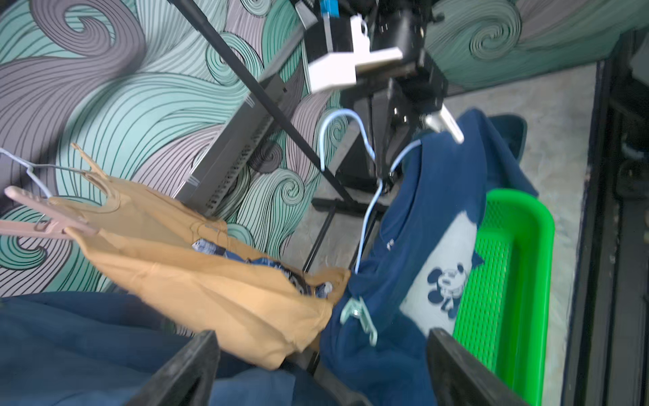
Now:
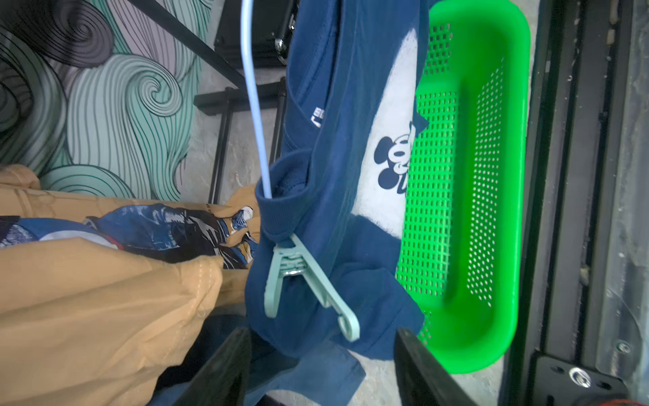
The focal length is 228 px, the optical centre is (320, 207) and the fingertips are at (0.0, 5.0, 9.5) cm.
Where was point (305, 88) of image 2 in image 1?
[389, 228]
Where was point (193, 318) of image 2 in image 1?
[315, 327]
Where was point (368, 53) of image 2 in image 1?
[428, 220]
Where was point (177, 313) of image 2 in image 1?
[310, 321]
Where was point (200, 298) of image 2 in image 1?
[321, 319]
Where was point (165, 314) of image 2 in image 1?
[306, 318]
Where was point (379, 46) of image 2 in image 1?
[438, 217]
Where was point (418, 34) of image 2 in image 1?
[472, 210]
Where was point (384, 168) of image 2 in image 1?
[433, 289]
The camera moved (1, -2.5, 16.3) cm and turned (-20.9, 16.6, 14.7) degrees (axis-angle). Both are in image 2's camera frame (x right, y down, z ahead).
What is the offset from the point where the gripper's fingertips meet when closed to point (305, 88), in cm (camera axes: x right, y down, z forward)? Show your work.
In image 1: (389, 228)
Lens distortion: small, but non-square pixels can throw off triangulation
Depth by eye ~ 13.8 cm
Right of the camera ~ -0.9 cm
Down from the camera ~ -6.7 cm
From the fingertips = (right, down, depth) - fingertips = (-0.9, -6.7, 13.8) - (0.0, 5.0, 9.5) = (-0.9, -11.7, 4.3) cm
Between the fingers? no
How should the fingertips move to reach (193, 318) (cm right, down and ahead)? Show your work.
In image 1: (315, 327)
Lens distortion: small
Without the rotation = (315, 327) rotated by (20.9, -16.6, -14.7) degrees = (270, 243)
Shift in x = 270 - 193 = 77 px
Pixels from centre = 270 - 320 = -50 px
Depth = (focal length * move right - pixels from centre * move ahead) / shift = (228 * 1 - (-50) * 16.3) / 77 = (228 - (-815)) / 77 = 1043 / 77 = 13.5 cm
Right of the camera ~ -7.5 cm
Down from the camera ~ 6.2 cm
From the fingertips = (right, down, depth) - fingertips = (-7.5, 6.2, 13.5) - (0.0, 5.0, 9.5) = (-7.5, 1.2, 4.0) cm
Between the fingers? no
